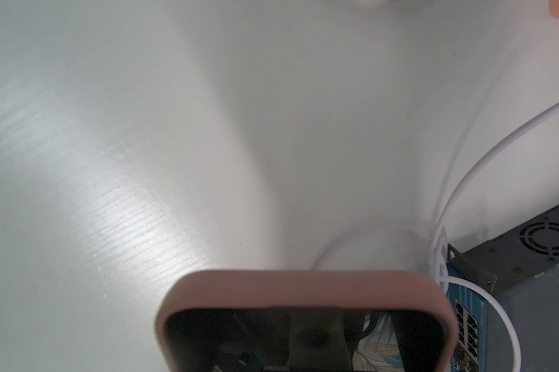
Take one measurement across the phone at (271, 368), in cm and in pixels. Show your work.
Real size ≈ 7.1 cm
Endpoints: (170, 368), (445, 368)
Size in pixels = 445 - 170 = 275 px
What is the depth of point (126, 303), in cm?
16.9
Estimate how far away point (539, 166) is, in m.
0.22
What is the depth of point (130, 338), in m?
0.18
